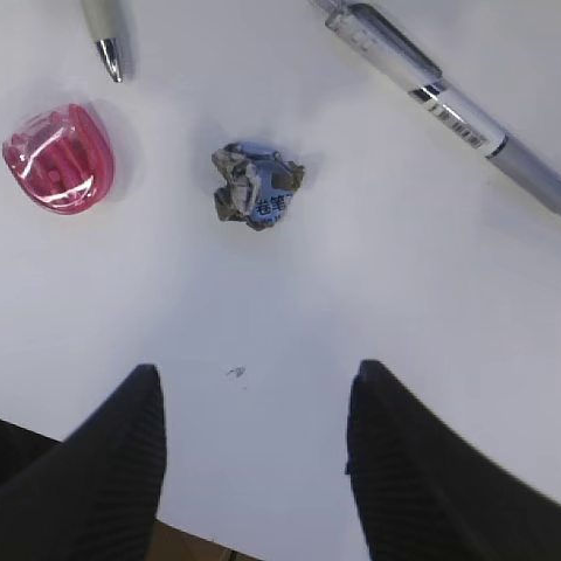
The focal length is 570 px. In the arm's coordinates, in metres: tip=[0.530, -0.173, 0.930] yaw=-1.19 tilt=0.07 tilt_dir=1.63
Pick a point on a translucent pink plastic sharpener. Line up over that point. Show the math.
Translucent pink plastic sharpener: at (57, 157)
Spot straight below the gripper: (268, 199)
Offset right in the image ≈ -0.084 m
Offset up in the image ≈ 0.018 m
Image right, in the arm's axes = (cos(yaw), sin(yaw)) = (cos(-1.19), sin(-1.19)) = (0.372, -0.928)
Image up, in the arm's axes = (-sin(yaw), cos(yaw)) = (0.928, 0.372)
Move = offset right * image right + offset up * image up = -0.084 * (0.372, -0.928) + 0.018 * (0.928, 0.372) = (-0.015, 0.085) m
Target = tip + move = (0.530, -0.173) + (-0.015, 0.085) = (0.515, -0.088) m
Distance to move = sqrt((-0.015)^2 + 0.085^2) = 0.086 m
Lined up before the move (within 0.02 m)? 0.086 >= 0.02, so no
